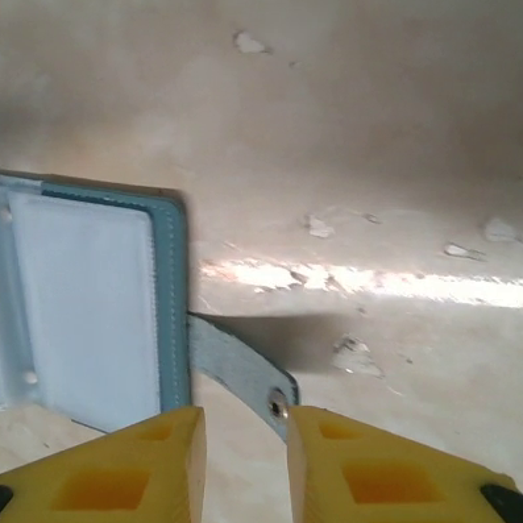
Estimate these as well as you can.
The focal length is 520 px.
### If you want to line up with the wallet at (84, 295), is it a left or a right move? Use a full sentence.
Relative to my fingers, the wallet at (84, 295) is on my left.

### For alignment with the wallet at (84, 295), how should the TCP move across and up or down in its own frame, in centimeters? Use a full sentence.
It's 6 centimeters to the left and 3 centimeters down in the gripper's frame.

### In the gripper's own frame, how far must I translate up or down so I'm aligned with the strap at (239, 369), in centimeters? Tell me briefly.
Shift 4 centimeters down.

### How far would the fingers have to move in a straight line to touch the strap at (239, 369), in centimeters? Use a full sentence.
The Euclidean distance from the gripper fingertips to the strap at (239, 369) is 7 centimeters.

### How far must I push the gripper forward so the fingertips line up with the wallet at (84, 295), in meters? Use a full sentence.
Measured along the approach axis, the fingertips are short of the wallet at (84, 295) by 0.09 meters.

